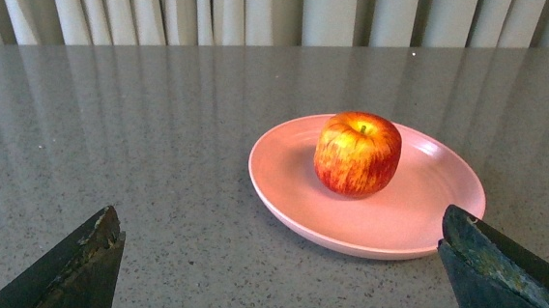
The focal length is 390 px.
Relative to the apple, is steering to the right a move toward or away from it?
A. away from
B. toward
B
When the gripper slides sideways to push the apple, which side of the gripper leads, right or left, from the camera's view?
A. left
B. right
B
